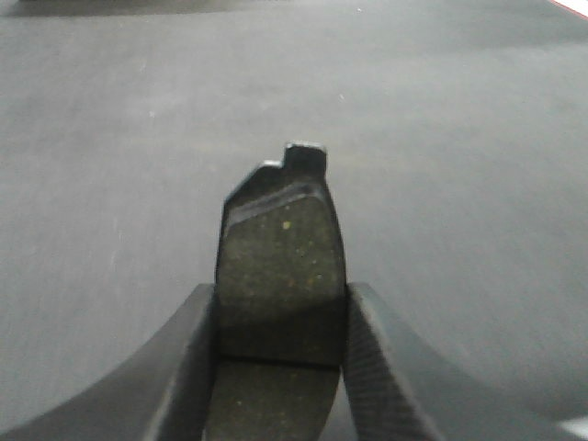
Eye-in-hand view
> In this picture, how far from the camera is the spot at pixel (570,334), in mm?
379 mm
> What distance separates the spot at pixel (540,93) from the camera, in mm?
679 mm
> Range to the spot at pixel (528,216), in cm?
47.4 cm
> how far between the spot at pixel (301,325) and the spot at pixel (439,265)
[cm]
33.4 cm
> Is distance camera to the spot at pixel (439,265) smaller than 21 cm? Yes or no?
No
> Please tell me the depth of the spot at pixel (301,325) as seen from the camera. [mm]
126 mm
